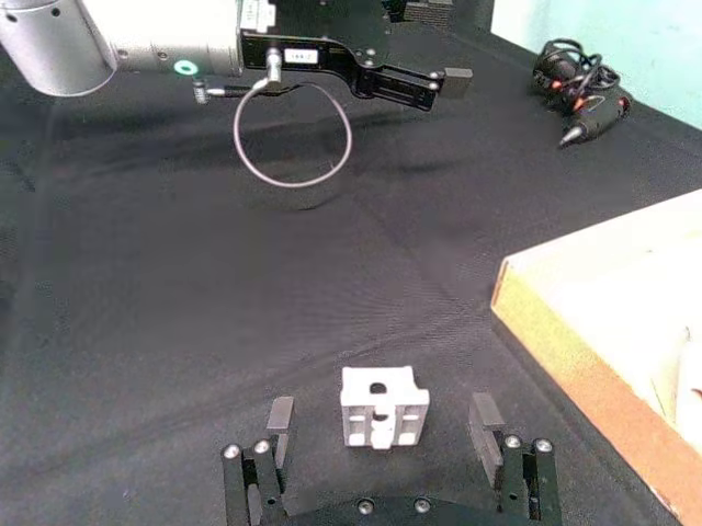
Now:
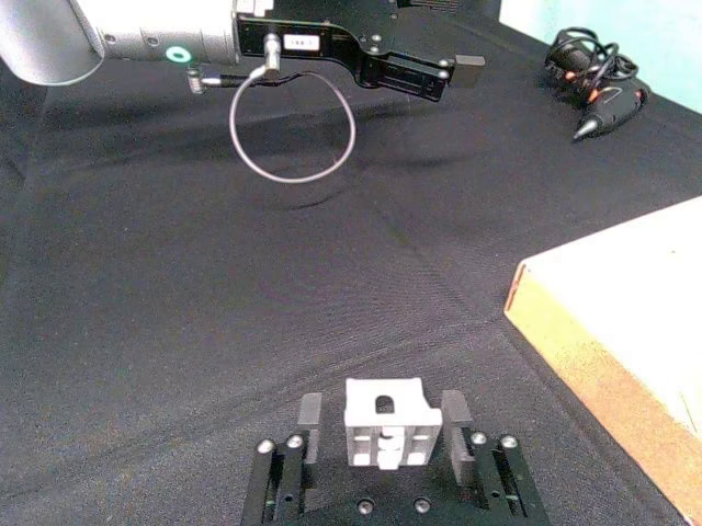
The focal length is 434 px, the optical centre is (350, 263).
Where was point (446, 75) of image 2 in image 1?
[437, 86]
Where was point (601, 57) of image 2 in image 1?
[586, 67]
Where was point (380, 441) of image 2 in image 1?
[373, 421]
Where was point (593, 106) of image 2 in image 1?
[578, 114]
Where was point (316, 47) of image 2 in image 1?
[314, 60]
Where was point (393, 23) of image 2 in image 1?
[386, 38]
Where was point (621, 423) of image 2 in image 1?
[595, 405]
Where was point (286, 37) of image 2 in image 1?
[287, 51]
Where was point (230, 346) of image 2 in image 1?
[234, 339]
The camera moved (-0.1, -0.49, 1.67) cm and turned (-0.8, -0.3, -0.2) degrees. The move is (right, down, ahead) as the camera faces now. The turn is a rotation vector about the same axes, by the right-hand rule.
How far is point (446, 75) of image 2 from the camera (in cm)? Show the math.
Same point in image 1: (437, 86)
Lens distortion: small
Without the rotation = (437, 86) rotated by (0.8, 0.3, 0.2) degrees = (441, 79)
Shift in x = 441 − 446 = -5 px, too small to triangulate
Depth ≈ 25.4 cm
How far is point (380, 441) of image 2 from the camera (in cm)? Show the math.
Same point in image 1: (373, 421)
Lens distortion: small
Without the rotation = (373, 421) rotated by (0.8, 0.3, 0.2) degrees = (375, 414)
Shift in y = 414 − 441 = -27 px
Pixels from centre = 414 − 263 = 151 px
Depth = (focal length × move down − pixels from centre × move ahead) ÷ shift = (434 × (-0.49) − 151 × 1.67) ÷ (-27) = (-212.66 − 252.17) ÷ (-27) = -464.83 ÷ (-27) = 17.2 cm
